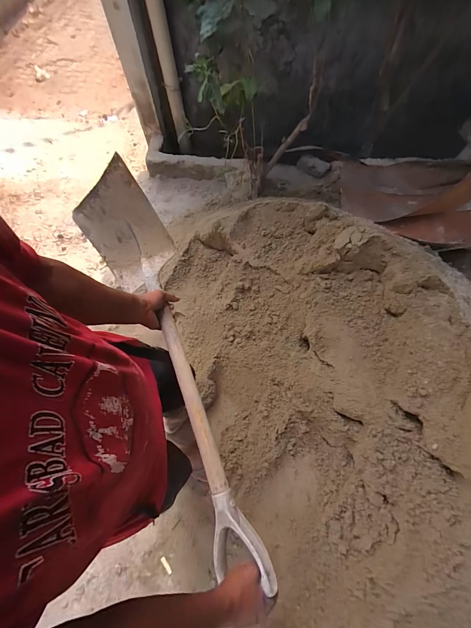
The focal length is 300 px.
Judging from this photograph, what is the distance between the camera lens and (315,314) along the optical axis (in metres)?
1.239

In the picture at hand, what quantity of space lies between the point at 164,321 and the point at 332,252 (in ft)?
2.493

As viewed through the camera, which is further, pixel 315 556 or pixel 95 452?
pixel 315 556

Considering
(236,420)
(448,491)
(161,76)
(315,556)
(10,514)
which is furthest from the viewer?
(161,76)

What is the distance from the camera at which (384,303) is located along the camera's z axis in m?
1.140

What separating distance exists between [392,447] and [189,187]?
1.829 m

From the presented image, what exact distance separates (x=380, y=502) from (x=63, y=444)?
3.783ft

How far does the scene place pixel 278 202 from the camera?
149.7 cm

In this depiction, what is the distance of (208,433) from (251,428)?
0.718m

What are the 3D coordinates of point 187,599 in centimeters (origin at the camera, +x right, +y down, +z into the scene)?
(-7.0, 42.0, 44.5)

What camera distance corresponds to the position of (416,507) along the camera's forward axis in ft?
3.271

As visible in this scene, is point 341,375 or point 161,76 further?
point 161,76

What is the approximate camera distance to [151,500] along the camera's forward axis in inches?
20.50

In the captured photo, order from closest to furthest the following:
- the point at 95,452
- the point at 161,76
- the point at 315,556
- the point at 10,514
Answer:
the point at 10,514 → the point at 95,452 → the point at 315,556 → the point at 161,76

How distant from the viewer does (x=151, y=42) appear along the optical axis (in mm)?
1563

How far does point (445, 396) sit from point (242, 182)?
1.518 metres

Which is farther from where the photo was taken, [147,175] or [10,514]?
[147,175]

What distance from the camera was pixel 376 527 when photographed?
104.1cm

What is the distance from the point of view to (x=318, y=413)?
1157mm

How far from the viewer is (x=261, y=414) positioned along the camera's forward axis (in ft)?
4.213

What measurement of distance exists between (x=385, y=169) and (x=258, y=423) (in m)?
1.536

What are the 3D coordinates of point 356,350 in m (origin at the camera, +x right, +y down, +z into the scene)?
(0.460, 0.138, 1.153)

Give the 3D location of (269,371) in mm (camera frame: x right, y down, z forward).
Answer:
(143, 246, 1286)
